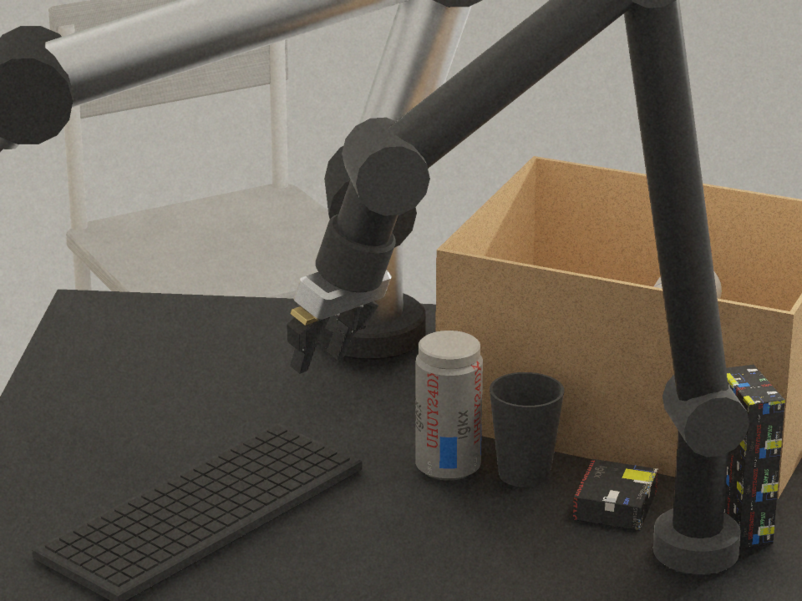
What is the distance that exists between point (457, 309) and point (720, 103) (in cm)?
331.2

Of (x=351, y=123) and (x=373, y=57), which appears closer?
(x=351, y=123)

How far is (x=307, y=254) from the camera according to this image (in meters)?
3.738

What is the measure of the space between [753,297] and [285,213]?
1.380m

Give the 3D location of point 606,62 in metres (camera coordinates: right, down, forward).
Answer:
(0.541, -0.629, 5.951)

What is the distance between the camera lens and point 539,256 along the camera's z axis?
2.763m

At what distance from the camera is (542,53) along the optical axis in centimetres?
200.2

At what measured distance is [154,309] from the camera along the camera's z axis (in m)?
2.839

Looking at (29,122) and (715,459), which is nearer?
(715,459)

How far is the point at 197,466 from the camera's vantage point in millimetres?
2454

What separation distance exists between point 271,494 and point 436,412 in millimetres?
196

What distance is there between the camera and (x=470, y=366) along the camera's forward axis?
2402 mm

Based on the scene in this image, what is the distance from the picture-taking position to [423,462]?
2451mm

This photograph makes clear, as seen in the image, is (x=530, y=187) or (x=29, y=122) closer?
(x=29, y=122)

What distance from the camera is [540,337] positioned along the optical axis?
96.83 inches

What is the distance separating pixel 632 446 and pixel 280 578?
1.436 ft

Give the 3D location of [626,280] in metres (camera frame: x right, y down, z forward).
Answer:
(0.272, -0.024, 2.727)
